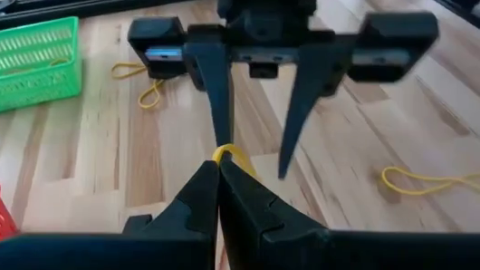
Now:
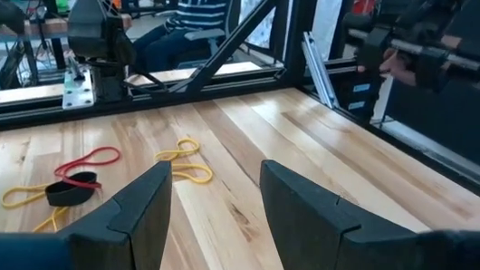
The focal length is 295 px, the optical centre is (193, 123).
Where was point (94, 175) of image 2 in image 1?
hidden
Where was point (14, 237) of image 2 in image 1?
on the gripper
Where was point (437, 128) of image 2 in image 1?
out of view
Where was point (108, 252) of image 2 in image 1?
on the gripper
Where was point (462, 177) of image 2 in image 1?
out of view
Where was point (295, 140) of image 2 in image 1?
hidden
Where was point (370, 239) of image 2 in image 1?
on the gripper
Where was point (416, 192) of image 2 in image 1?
out of view
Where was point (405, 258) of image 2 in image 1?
on the gripper
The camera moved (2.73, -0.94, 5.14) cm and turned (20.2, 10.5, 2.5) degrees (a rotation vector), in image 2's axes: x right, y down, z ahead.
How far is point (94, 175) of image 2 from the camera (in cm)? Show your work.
In image 1: hidden, so can't triangulate
Depth by eye ≈ 33.6 cm
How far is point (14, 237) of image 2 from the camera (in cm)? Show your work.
In image 1: it moves with the camera, so can't triangulate
Depth by eye ≈ 3.5 cm
